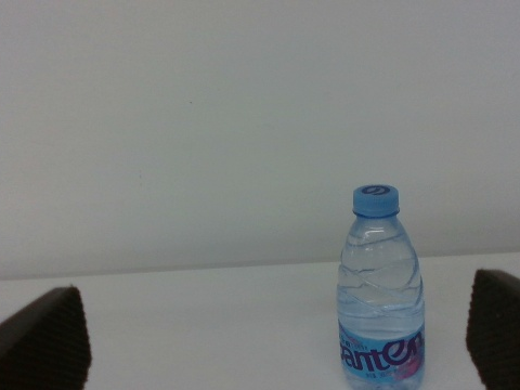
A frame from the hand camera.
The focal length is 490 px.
> If I wanted my jaws lined up with the bottle seen at (380, 280), how far would I slide sideways (millimetres)? No need to be exact. Reply in plain English.
The left/right gap between the gripper fingers and the bottle seen at (380, 280) measures 78 mm to the right.
> how far ahead of the gripper tips is the bottle seen at (380, 280) along its axis
Give it in millimetres. No need to be exact. Reply in plain English.
Measured along the approach axis, the fingertips are short of the bottle seen at (380, 280) by 201 mm.
